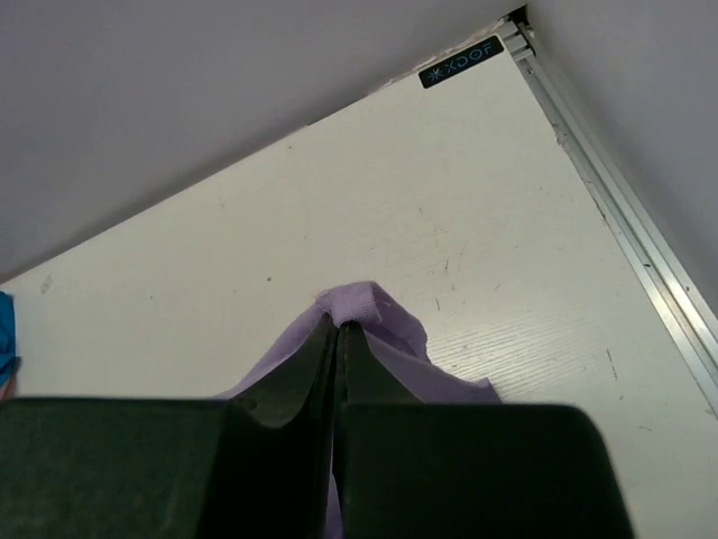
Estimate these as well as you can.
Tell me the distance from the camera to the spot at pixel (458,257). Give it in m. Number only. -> 0.487
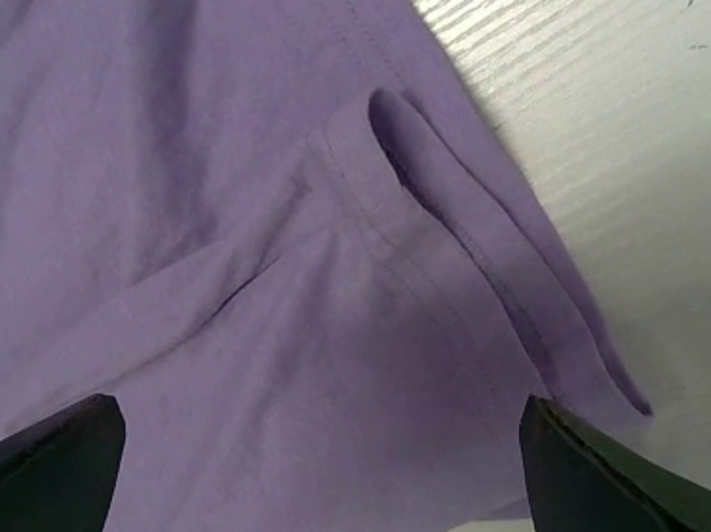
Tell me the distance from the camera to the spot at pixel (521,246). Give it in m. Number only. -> 0.207
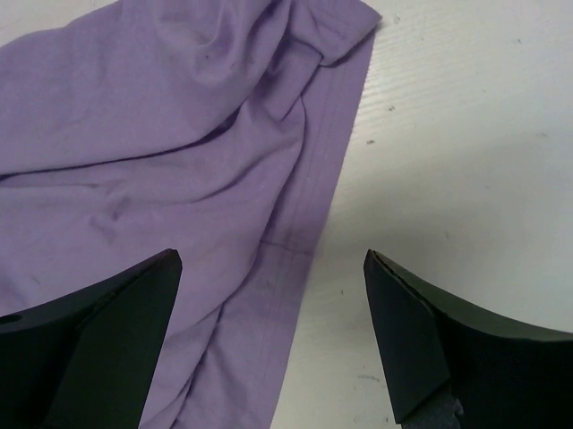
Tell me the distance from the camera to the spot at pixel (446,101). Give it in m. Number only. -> 0.198
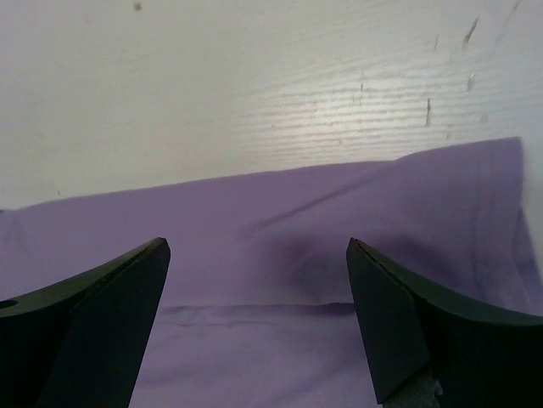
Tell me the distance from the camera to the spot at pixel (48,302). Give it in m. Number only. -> 0.076
